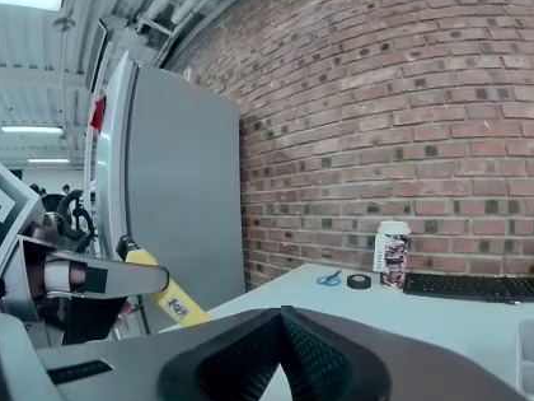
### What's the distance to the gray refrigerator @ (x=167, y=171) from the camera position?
59.0 cm

